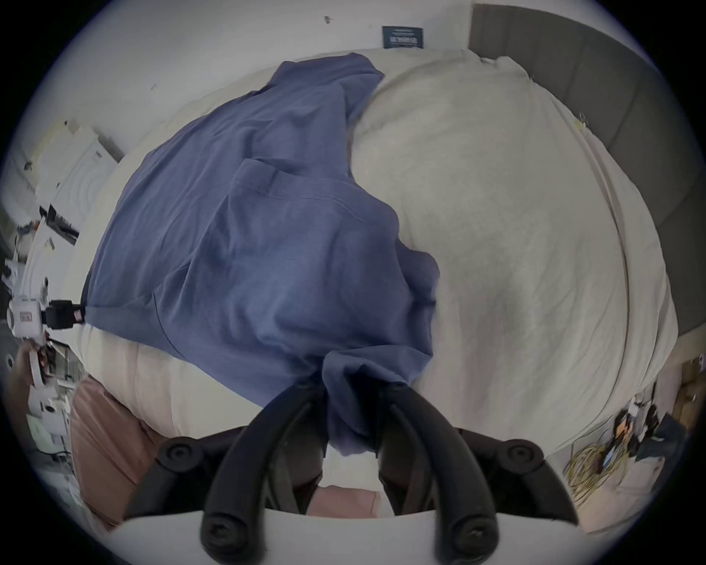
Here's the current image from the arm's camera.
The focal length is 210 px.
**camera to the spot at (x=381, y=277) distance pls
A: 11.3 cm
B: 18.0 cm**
A

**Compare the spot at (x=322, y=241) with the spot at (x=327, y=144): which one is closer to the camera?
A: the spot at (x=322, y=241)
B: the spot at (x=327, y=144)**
A

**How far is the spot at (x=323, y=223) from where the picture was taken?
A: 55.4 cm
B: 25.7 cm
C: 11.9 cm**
C

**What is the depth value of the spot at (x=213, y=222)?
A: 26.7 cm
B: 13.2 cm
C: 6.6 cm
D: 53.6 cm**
B

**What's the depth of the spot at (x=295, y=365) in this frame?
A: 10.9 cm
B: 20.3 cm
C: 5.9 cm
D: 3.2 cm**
A

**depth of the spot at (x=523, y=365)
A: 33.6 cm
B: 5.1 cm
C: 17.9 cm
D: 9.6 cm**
D

